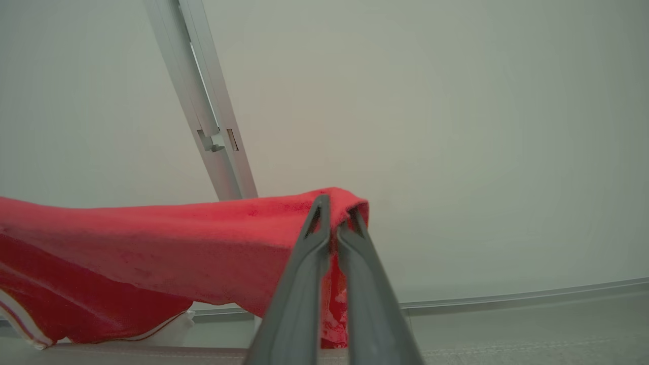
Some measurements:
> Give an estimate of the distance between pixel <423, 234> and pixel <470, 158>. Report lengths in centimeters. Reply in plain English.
The estimated distance from pixel <470, 158> to pixel <423, 234> is 15.4 cm.
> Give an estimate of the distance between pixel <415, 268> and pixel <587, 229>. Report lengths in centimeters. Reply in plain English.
The estimated distance from pixel <587, 229> to pixel <415, 268> is 31.5 cm.
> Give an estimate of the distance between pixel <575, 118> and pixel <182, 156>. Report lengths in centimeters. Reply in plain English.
The estimated distance from pixel <182, 156> to pixel <575, 118> is 60.3 cm.
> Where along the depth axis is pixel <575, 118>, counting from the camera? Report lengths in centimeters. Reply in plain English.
Along the camera's viewing axis, pixel <575, 118> is 35.0 cm out.
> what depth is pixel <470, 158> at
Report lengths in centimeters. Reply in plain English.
Relative to the camera, pixel <470, 158> sits at a depth of 38.3 cm.
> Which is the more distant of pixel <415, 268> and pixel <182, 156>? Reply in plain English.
Depth comparison of pixel <415, 268> and pixel <182, 156>: the farther is pixel <415, 268>.
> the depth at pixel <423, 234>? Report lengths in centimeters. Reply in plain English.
The scene depth at pixel <423, 234> is 44.9 cm.
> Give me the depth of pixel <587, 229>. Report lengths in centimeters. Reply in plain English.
Pixel <587, 229> sits 43.5 cm from the camera.
